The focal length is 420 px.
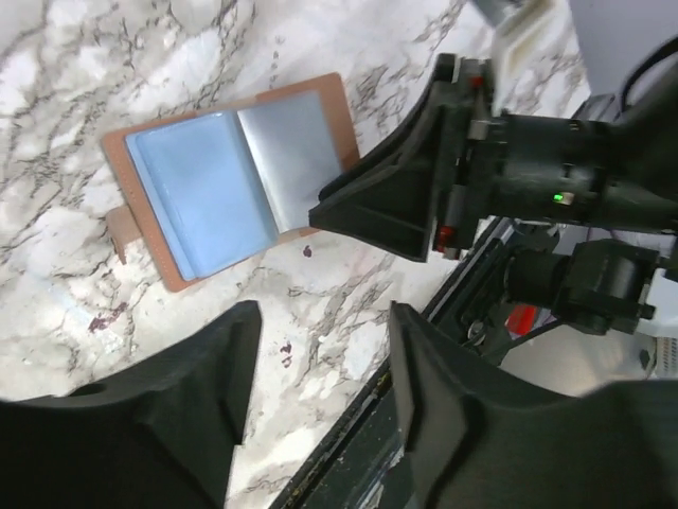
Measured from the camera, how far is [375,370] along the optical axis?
1.294ft

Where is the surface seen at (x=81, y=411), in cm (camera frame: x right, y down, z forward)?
(-3.2, 1.9, 5.0)

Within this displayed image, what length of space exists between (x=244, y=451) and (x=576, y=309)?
1.064 feet

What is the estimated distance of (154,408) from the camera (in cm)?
6.9

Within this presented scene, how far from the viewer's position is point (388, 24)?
1.134ft

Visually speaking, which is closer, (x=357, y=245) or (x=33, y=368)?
(x=33, y=368)

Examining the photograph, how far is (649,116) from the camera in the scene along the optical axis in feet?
0.546

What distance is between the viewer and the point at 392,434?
1.384 feet

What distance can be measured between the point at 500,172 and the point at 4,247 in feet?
0.870

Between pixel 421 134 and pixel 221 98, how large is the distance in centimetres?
14.6

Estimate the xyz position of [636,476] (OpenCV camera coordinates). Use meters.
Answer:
(0.024, 0.018, 0.034)

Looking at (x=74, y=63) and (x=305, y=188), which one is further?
(x=305, y=188)

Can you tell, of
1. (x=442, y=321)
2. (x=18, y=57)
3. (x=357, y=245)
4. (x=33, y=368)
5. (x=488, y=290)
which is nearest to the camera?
(x=18, y=57)

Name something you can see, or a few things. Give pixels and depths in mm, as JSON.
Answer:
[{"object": "holder", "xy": [228, 180], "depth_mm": 273}]

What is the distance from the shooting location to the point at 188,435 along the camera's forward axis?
0.276 ft

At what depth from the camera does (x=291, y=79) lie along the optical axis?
302 mm

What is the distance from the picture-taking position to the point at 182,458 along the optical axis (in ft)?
0.266

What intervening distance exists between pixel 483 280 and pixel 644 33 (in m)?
0.361
